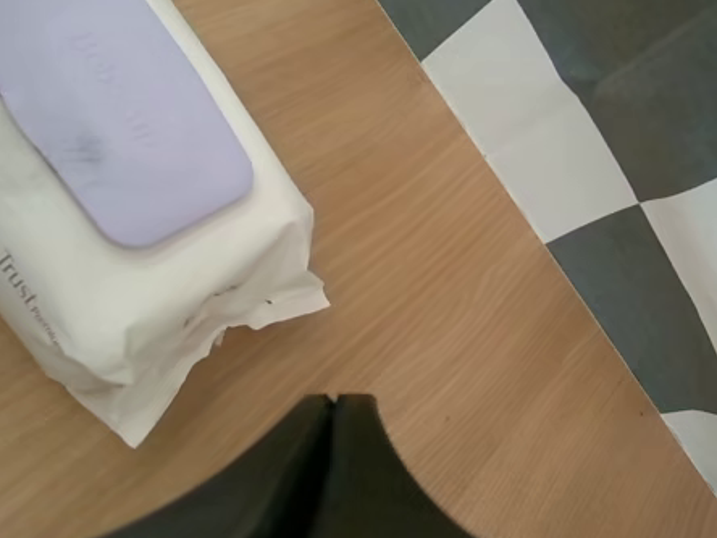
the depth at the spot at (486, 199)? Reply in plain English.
The camera is separated from the spot at (486, 199) by 418 millimeters.
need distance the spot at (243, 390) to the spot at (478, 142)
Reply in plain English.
The spot at (243, 390) and the spot at (478, 142) are 233 millimeters apart.
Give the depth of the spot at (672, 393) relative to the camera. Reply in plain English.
The camera is separated from the spot at (672, 393) by 422 millimeters.
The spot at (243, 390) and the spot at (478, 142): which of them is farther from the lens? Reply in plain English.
Of the spot at (243, 390) and the spot at (478, 142), the one with the larger depth is the spot at (478, 142).
